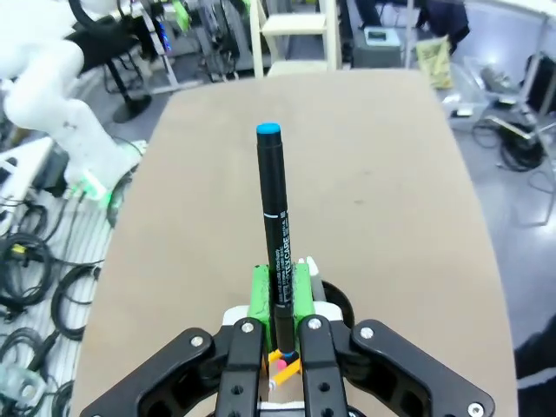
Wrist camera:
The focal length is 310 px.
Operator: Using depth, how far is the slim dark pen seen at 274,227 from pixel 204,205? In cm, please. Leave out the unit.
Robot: 38.9
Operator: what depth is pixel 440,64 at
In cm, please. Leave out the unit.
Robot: 169.8
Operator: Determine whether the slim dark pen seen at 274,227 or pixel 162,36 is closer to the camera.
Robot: slim dark pen seen at 274,227
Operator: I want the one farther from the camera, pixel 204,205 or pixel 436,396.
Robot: pixel 204,205
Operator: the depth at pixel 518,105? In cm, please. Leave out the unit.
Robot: 154.7
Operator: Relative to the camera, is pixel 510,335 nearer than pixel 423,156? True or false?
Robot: True.
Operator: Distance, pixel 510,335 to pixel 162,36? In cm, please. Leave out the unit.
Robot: 267.2
